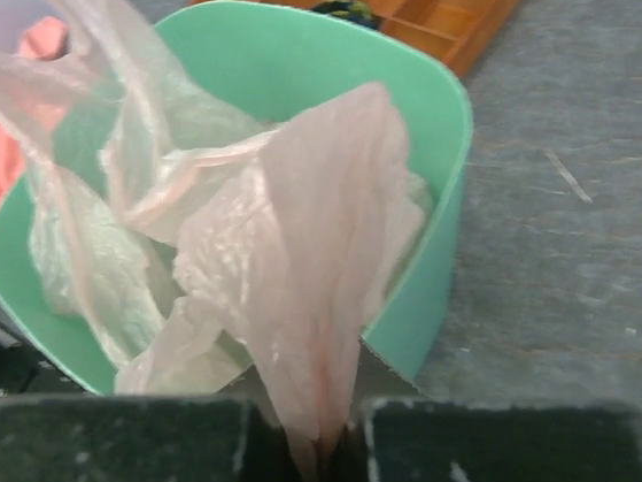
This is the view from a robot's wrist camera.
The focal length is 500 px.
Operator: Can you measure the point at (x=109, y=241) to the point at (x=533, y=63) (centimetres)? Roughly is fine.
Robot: about 49 centimetres
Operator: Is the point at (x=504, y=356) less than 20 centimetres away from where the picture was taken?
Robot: no
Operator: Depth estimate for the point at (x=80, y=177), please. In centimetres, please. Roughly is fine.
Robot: about 22 centimetres
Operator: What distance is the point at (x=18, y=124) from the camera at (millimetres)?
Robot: about 214 millimetres
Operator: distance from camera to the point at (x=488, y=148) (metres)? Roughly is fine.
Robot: about 0.50 metres
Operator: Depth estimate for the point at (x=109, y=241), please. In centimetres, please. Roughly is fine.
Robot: about 21 centimetres
